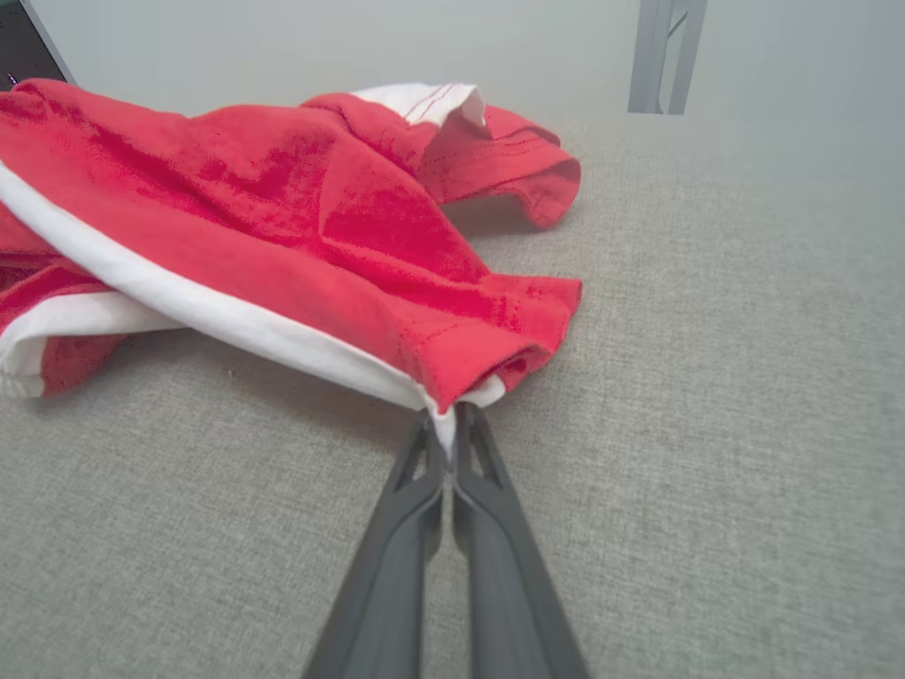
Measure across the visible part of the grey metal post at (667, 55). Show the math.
True size ≈ 7.0 cm
Endpoints: (635, 51), (695, 60)
Size in the image = √((695 - 635)² + (60 - 51)²) = 61 px
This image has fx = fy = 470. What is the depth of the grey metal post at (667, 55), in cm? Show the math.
Distance from the camera = focal length · true size / size in the image = 470 · 7.0 / 61 = 53.9 cm
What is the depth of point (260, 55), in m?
0.690
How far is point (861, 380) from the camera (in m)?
0.136
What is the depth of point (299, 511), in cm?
13.7
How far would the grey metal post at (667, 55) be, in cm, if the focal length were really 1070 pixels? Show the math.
Distance from the camera = focal length · true size / size in the image = 1070 · 7.0 / 61 = 122.8 cm
